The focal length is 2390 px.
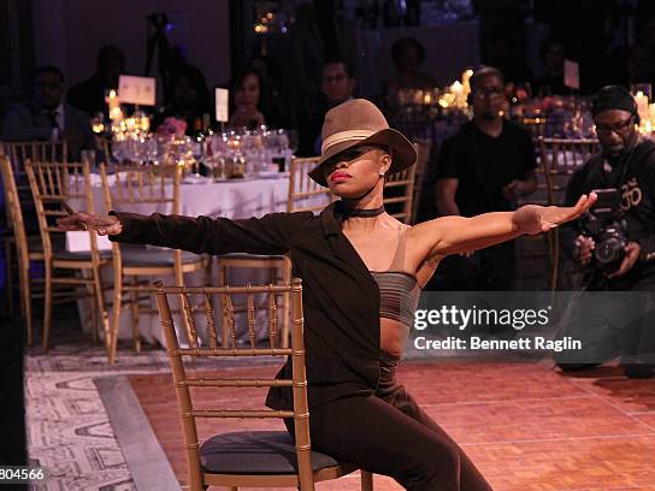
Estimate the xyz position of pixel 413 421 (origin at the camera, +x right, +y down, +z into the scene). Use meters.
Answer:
(0.19, 0.39, 5.25)

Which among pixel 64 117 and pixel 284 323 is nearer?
pixel 284 323

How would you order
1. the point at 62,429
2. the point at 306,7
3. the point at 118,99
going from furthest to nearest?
the point at 306,7 > the point at 118,99 > the point at 62,429

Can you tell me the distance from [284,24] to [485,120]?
1286 cm

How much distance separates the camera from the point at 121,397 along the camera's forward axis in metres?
10.2

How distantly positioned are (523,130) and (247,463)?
710cm

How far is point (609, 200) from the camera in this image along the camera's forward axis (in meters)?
9.92

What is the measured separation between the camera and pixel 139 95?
15255 mm

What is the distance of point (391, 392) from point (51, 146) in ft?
34.2

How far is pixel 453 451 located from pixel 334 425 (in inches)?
11.7

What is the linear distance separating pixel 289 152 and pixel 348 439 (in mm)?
8165

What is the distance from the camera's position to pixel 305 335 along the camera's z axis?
5.48m

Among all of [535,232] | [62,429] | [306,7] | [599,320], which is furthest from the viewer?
[306,7]

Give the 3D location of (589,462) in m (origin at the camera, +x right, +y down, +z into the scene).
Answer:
(0.88, 0.73, 8.04)

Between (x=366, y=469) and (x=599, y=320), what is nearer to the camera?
(x=366, y=469)

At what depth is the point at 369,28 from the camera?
918 inches

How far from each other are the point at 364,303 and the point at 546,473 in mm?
2582

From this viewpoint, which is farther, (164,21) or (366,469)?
(164,21)

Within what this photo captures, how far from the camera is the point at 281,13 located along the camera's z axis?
24774 millimetres

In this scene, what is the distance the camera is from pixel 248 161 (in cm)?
1280

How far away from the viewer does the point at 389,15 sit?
917 inches

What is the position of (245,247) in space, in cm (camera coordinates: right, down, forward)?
(-19, 0, 564)

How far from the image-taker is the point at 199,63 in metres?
22.4
